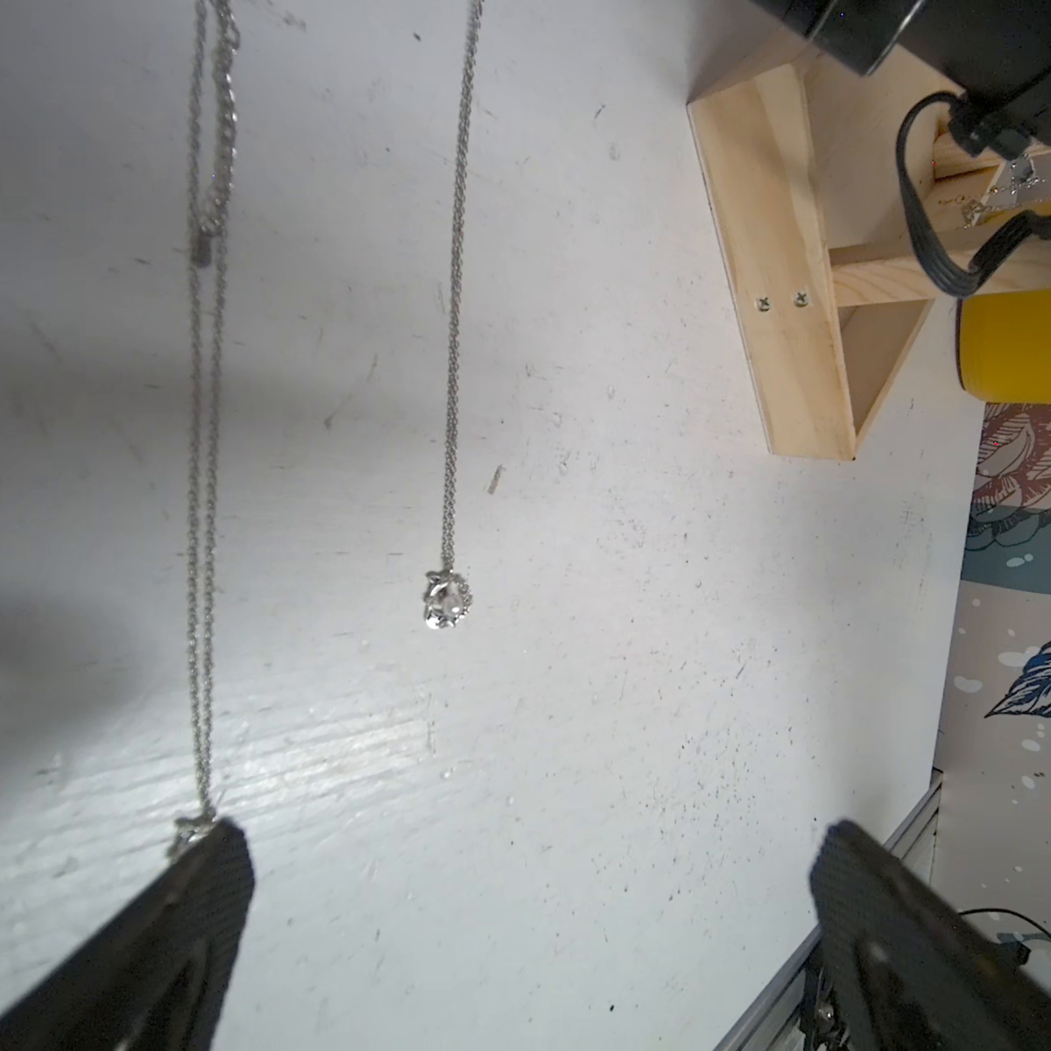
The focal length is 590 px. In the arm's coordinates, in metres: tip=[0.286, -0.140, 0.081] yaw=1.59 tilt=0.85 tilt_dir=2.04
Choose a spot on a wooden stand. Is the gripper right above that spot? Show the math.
Wooden stand: at (794, 125)
Where the gripper would land: (330, 710)
Gap right in the picture ≈ 0.150 m
Gap up in the picture ≈ 0.155 m
Picture right, in the arm's axes = (cos(yaw), sin(yaw)) = (cos(1.59), sin(1.59)) = (-0.019, 1.000)
Picture up, in the arm's axes = (-sin(yaw), cos(yaw)) = (-1.000, -0.019)
Move = gap right * picture right + gap up * picture up = 0.150 * (-0.019, 1.000) + 0.155 * (-1.000, -0.019) = (-0.158, 0.147) m
Target = tip + move = (0.286, -0.140) + (-0.158, 0.147) = (0.128, 0.007) m
Distance to move = sqrt((-0.158)^2 + 0.147^2) = 0.216 m
Lined up (within 0.02 m)? 0.216 >= 0.02, so no
